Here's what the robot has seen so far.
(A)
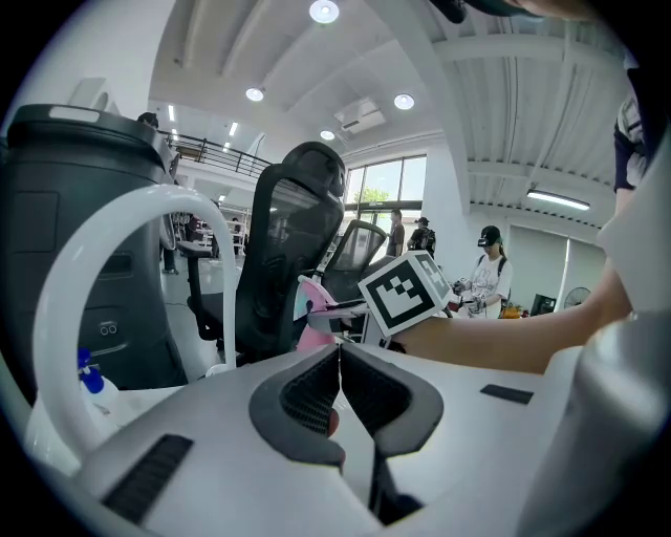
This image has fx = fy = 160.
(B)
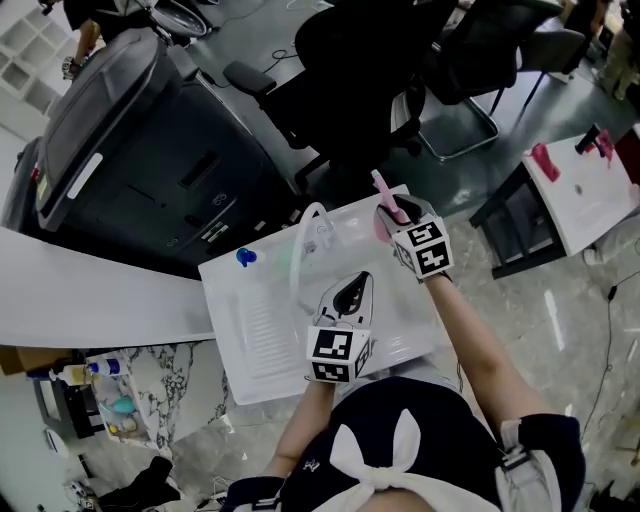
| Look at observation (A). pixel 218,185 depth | 3444 mm. |
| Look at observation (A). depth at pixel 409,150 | 4049 mm. |
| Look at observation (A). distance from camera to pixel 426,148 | 3727 mm. |
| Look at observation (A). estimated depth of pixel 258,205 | 365 mm. |
